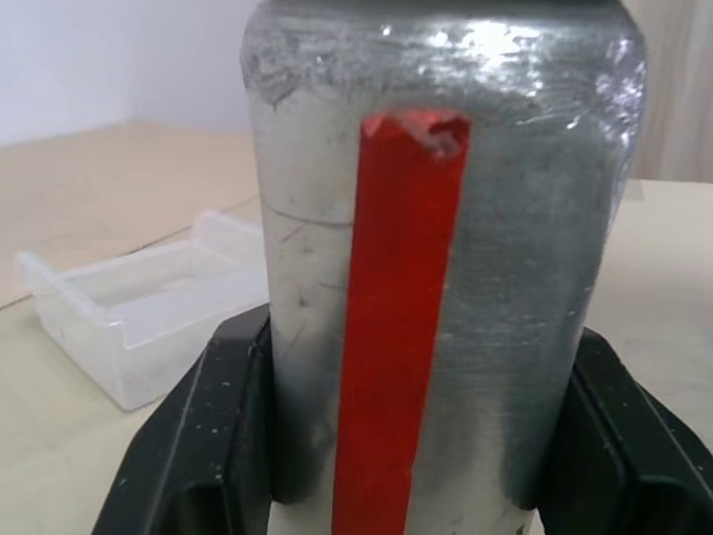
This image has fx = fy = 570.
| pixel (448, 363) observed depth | 6.2 cm |
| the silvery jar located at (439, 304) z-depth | 6.0 cm |
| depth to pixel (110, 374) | 20.6 cm |
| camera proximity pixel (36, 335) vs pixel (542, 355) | pixel (542, 355) |
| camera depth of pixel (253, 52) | 6.3 cm |
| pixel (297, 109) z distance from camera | 6.1 cm |
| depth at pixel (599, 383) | 7.3 cm |
